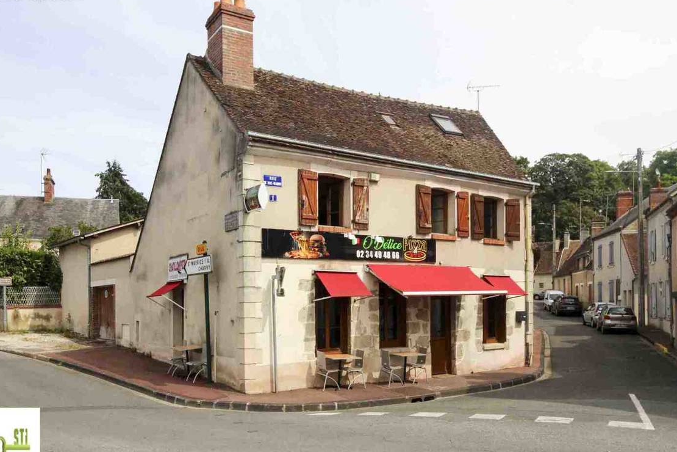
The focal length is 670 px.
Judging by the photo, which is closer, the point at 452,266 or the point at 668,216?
the point at 452,266

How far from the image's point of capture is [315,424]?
418 inches

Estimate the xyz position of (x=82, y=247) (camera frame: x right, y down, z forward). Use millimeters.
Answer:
(-9014, 759, 23613)

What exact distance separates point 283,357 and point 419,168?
5888 millimetres

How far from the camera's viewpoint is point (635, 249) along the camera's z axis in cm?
3859

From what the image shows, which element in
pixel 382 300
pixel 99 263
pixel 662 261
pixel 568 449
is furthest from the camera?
pixel 662 261

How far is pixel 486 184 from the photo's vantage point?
1854 cm

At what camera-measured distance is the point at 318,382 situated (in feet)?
48.4

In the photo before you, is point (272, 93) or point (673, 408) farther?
point (272, 93)

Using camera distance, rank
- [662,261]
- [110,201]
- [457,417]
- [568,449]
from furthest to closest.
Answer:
[110,201] > [662,261] > [457,417] > [568,449]

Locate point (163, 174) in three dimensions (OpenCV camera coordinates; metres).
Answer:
(-4.85, -1.41, 18.60)

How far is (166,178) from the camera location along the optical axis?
18.4 meters

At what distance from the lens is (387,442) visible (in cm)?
880

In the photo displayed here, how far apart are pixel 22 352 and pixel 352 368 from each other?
34.4 ft

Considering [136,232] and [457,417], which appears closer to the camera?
[457,417]

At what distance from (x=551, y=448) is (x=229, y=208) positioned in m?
8.63

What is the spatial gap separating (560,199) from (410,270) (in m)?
62.2

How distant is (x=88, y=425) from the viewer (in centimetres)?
1012

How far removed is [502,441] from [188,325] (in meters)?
9.74

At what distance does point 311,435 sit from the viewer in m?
9.46

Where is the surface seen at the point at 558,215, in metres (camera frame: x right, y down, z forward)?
(23.99, -1.16, 72.72)

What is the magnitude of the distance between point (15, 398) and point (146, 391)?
102 inches

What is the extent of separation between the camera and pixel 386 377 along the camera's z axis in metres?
15.9
